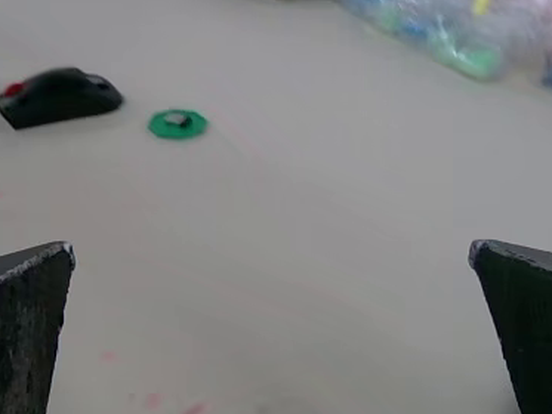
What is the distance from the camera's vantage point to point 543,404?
0.276 feet

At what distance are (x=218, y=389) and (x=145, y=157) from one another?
0.22 metres

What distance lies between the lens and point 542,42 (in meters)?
0.61

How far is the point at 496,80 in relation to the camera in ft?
2.02

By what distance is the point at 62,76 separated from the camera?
47.6 centimetres

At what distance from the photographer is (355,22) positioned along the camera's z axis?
0.74 meters

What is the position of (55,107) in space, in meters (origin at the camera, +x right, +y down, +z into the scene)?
(-0.186, -0.084, 0.467)

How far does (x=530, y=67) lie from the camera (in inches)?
23.99

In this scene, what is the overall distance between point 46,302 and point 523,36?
2.042ft

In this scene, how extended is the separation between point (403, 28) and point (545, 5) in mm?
145

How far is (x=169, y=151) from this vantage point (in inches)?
17.51

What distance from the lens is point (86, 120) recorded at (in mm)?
481

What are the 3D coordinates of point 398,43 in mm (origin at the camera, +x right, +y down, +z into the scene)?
(140, -189, 687)

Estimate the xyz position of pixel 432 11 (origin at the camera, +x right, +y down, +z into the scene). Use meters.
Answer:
(0.172, -0.217, 0.660)

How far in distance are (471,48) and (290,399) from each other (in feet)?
1.55

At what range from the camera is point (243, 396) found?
26.4 cm
